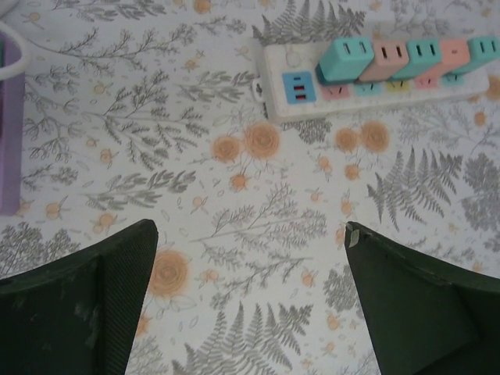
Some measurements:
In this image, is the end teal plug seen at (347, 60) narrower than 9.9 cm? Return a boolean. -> true
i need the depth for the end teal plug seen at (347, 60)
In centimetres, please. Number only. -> 28.8
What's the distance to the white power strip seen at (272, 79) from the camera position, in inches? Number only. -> 12.5
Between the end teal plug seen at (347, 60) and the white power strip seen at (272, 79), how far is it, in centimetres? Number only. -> 7.5
